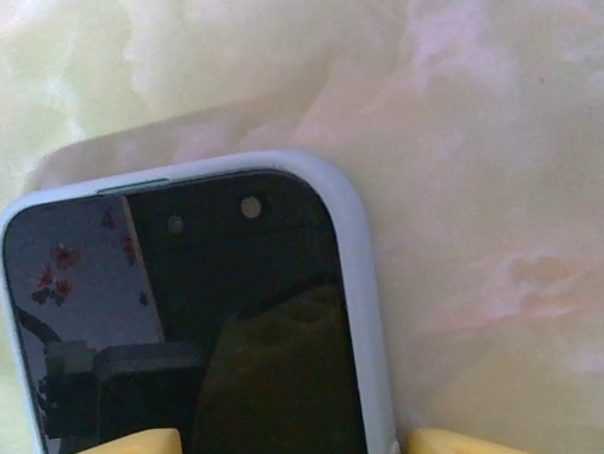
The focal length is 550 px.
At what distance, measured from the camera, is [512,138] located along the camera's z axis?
0.264ft

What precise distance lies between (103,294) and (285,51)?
5.3cm

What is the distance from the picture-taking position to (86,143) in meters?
0.107

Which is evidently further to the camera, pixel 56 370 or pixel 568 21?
pixel 56 370

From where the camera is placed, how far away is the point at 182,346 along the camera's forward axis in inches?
3.59

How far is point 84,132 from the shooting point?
10.7 cm

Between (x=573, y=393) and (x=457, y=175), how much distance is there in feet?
0.122

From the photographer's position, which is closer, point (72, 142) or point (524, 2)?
point (524, 2)

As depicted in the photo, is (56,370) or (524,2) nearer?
(524,2)

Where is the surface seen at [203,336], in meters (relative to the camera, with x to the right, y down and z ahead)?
(-0.016, 0.018, 0.089)

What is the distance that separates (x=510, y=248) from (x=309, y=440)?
0.043 m

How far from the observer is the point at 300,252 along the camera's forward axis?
8.1 centimetres

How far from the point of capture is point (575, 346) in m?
0.082

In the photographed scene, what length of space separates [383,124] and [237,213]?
27 millimetres

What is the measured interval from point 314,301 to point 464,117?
3.6cm

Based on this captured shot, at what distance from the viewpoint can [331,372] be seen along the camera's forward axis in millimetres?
82

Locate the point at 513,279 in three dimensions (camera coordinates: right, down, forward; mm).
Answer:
(32, 8, 83)

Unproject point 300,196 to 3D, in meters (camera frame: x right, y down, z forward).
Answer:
(0.000, -0.004, 0.080)

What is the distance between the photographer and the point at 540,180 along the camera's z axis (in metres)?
0.080

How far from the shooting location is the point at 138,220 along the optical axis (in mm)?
90

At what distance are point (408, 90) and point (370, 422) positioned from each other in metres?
0.051
